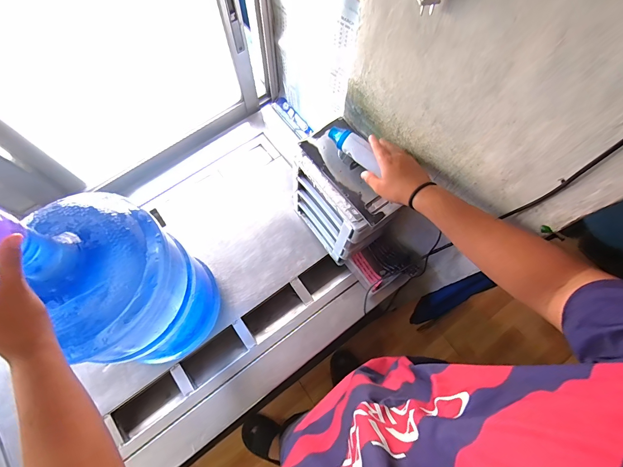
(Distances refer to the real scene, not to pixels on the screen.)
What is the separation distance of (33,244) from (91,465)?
251 millimetres

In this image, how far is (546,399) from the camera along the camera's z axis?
0.23 m

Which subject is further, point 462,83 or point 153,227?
point 153,227

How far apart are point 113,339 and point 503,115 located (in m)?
0.60

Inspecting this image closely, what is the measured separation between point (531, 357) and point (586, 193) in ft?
3.78

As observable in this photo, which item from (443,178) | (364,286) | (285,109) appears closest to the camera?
(443,178)

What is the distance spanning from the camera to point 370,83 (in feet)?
1.86

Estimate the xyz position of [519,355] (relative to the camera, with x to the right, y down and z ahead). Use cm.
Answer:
(82.7, 48.4, 127.8)

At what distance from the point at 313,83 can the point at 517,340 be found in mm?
1221

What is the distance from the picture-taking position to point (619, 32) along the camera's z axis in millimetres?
277

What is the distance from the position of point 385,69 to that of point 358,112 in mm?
132

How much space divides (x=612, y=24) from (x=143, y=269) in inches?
23.24

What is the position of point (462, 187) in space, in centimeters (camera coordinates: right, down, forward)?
(25.2, -7.7, 53.7)

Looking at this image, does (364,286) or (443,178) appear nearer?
(443,178)

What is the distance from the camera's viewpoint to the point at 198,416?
27.62 inches

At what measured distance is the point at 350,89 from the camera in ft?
2.03

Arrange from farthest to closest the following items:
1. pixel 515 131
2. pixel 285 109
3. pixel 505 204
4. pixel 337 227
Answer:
pixel 285 109, pixel 337 227, pixel 505 204, pixel 515 131

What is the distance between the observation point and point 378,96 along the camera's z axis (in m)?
0.57

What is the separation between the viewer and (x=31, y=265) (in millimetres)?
374

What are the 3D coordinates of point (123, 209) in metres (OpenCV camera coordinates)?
(-0.289, -0.037, 0.491)

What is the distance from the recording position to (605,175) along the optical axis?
0.34 metres

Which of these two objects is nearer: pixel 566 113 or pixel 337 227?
pixel 566 113

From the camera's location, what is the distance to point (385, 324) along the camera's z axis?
1.37 meters
